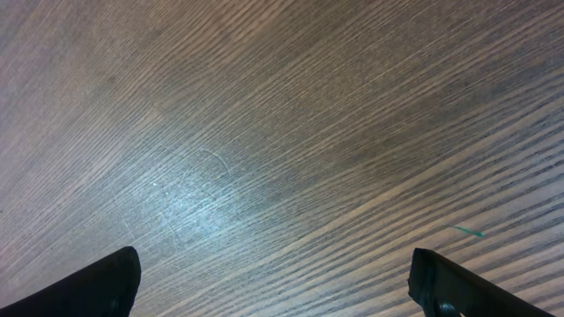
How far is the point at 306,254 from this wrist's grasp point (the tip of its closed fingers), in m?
0.088

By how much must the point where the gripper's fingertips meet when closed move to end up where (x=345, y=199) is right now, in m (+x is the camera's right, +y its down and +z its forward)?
(0.039, -0.011, 0.072)

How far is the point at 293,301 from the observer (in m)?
0.184

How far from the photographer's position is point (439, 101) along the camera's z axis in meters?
0.146

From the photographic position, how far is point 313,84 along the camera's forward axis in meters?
0.167

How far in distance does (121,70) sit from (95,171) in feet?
0.281

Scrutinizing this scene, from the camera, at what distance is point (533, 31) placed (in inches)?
5.14

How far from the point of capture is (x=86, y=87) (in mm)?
228

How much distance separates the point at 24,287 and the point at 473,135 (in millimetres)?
402

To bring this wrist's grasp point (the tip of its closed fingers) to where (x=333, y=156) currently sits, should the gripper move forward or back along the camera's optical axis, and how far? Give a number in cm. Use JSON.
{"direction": "forward", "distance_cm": 7.2}

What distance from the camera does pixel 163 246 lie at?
21.6 centimetres

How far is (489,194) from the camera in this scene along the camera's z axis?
0.142 meters

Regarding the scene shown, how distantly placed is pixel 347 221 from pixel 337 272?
3.3cm

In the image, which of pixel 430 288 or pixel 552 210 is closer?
pixel 430 288

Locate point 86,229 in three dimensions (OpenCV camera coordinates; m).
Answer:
(-0.165, 0.061, 0.243)

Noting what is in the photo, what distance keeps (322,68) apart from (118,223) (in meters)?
0.198

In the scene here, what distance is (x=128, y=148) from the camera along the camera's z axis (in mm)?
219

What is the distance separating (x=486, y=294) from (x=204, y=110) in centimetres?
17.4

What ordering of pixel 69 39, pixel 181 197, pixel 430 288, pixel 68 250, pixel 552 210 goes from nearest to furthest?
pixel 430 288 < pixel 552 210 < pixel 181 197 < pixel 69 39 < pixel 68 250

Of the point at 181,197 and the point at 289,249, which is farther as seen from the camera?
the point at 181,197

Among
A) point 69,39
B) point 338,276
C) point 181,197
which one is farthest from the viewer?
point 69,39

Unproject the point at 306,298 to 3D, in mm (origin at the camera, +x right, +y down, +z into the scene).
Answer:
(17, 89, 181)

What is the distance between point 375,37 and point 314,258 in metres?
0.133

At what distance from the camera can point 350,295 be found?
0.560 feet

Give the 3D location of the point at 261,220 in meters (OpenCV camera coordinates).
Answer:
(-0.012, 0.041, 0.186)

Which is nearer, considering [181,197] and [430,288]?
[430,288]

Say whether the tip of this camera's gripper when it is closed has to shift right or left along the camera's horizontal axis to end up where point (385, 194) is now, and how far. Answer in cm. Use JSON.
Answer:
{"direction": "right", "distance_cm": 5.9}
